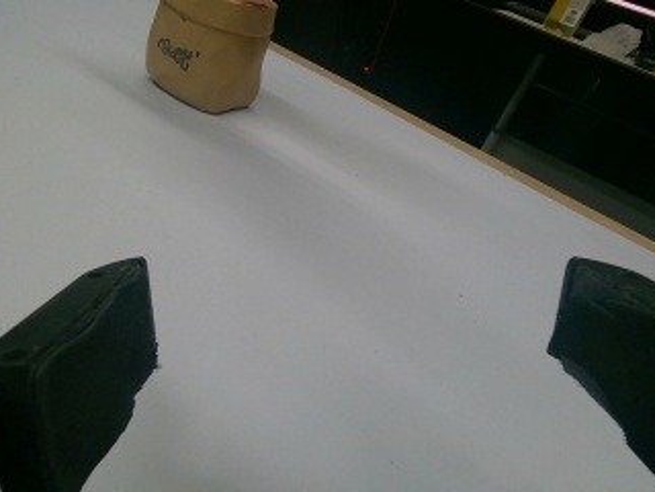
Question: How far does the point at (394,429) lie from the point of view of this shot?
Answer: Approximately 158 mm.

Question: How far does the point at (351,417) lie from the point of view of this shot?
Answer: Approximately 156 mm.

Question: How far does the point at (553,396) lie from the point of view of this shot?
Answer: Approximately 196 mm.

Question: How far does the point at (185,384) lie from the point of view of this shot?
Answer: Approximately 147 mm.

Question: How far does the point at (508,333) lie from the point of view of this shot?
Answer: Approximately 222 mm.

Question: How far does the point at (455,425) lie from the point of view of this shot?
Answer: Approximately 168 mm.

